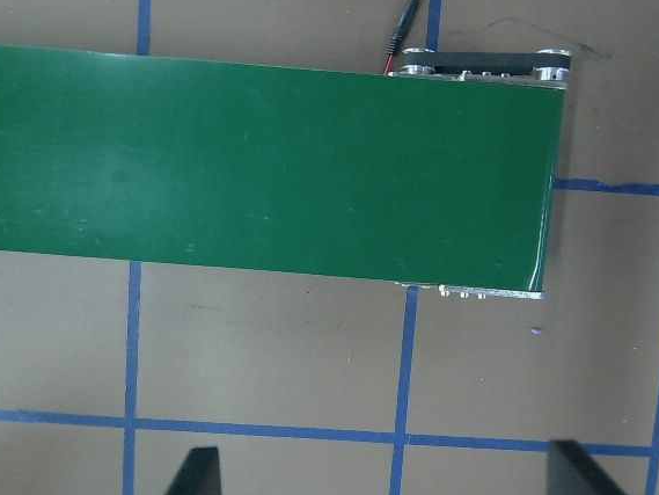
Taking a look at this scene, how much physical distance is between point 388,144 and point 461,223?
3.14 inches

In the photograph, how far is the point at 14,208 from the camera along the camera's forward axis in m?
0.398

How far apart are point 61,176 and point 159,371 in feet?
0.620

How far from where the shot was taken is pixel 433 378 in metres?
0.481

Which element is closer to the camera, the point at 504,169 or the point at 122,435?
the point at 504,169

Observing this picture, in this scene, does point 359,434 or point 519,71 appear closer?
point 519,71

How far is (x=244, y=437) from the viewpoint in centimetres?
48.8

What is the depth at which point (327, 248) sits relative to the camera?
0.399 metres

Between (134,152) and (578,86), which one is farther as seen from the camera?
(578,86)

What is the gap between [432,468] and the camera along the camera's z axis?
19.26 inches

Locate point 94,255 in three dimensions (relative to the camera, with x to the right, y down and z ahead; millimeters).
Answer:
(-174, 6, 400)

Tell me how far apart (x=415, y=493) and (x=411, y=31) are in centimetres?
41.1

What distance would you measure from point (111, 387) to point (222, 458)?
0.391 ft

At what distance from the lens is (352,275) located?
1.311 feet

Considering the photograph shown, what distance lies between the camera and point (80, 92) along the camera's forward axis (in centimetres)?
39.2

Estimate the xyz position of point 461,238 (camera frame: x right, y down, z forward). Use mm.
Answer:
(99, -7, 398)

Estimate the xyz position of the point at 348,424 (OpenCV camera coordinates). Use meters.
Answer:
(0.017, 0.162, 0.486)

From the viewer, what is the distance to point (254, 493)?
49.3 cm

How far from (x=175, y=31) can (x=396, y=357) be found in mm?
338

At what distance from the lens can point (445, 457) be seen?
1.601ft

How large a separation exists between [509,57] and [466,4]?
0.089 m
